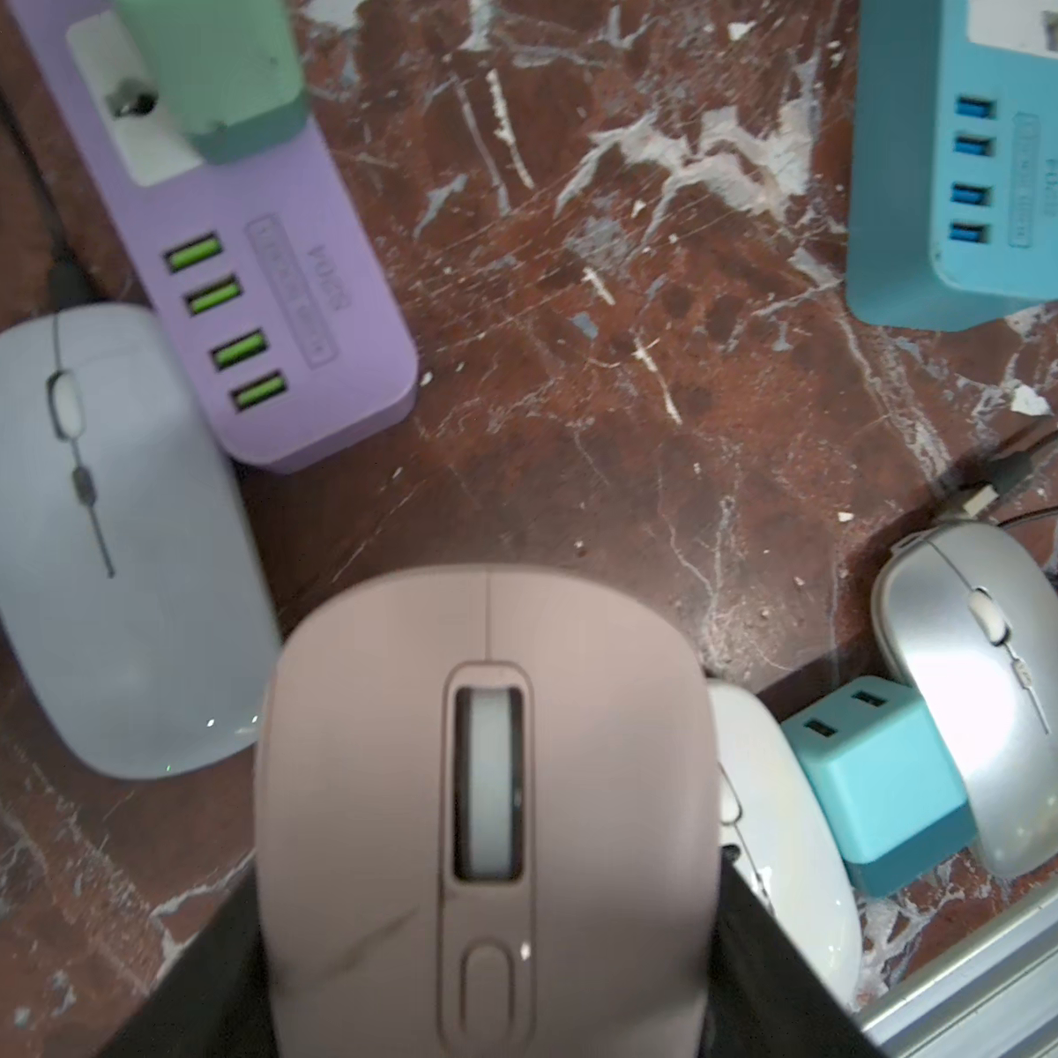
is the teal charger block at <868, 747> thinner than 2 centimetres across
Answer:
no
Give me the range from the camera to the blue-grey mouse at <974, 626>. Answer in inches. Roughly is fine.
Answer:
approximately 7 inches
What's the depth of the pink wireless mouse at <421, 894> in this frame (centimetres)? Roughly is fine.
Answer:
approximately 6 centimetres
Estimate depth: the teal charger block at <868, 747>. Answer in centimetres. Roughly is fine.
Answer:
approximately 17 centimetres
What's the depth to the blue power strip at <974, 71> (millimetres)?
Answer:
approximately 160 millimetres
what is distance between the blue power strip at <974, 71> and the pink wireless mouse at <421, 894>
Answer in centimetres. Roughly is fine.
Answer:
approximately 23 centimetres
